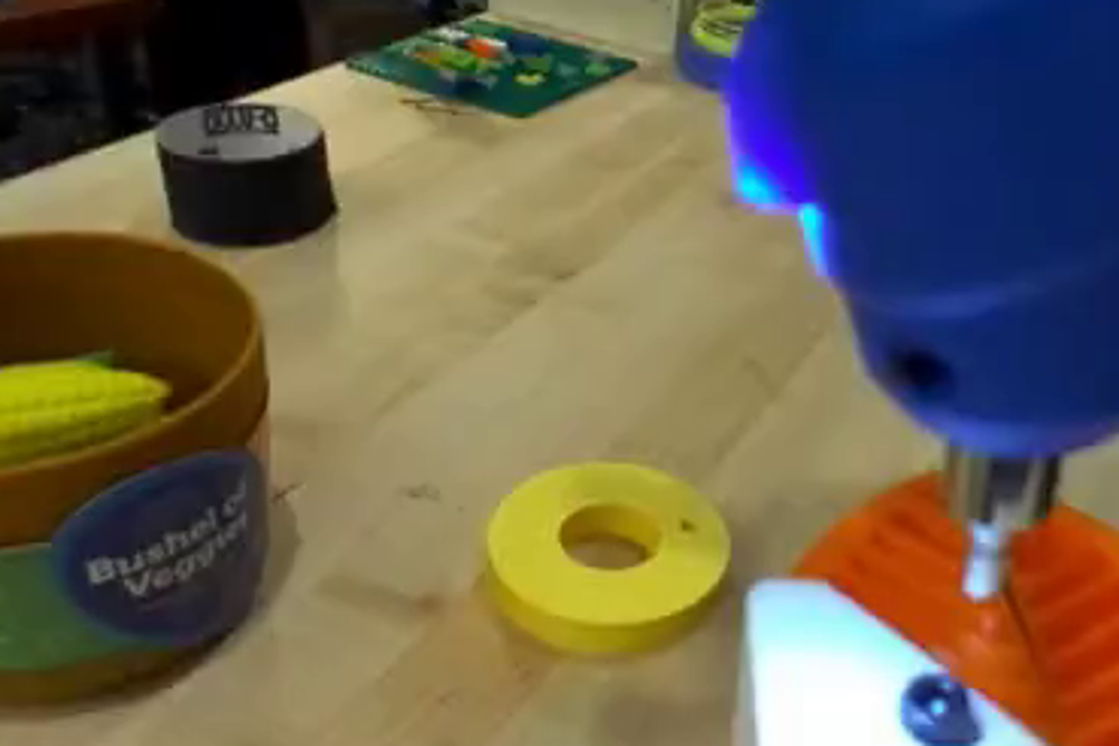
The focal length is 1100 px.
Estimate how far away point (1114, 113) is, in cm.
7.5
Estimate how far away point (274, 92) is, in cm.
76.6
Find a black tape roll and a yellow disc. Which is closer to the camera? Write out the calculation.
Black tape roll: at (244, 168), depth ≈ 56.4 cm
Yellow disc: at (608, 553), depth ≈ 41.6 cm
Depths: 41.6 < 56.4
Closer to the camera: yellow disc
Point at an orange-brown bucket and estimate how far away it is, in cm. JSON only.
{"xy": [25, 538], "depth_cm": 28.7}
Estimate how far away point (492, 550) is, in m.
0.391
